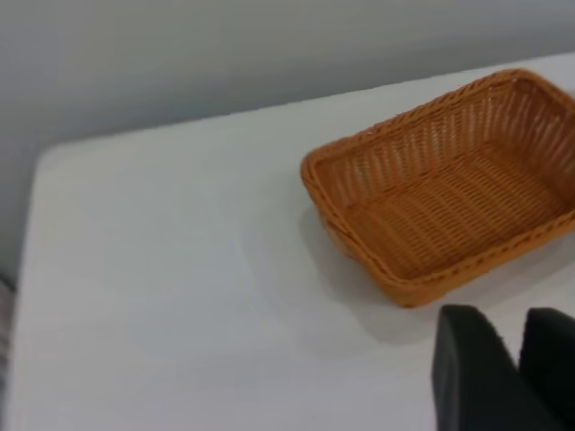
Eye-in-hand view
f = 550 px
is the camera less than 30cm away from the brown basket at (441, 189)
No
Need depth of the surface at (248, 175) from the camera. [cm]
65.8cm
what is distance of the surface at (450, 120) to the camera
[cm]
60.3cm
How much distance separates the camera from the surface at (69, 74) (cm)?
67.4cm
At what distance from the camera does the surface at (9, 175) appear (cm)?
74.9cm
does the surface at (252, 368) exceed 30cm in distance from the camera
Yes
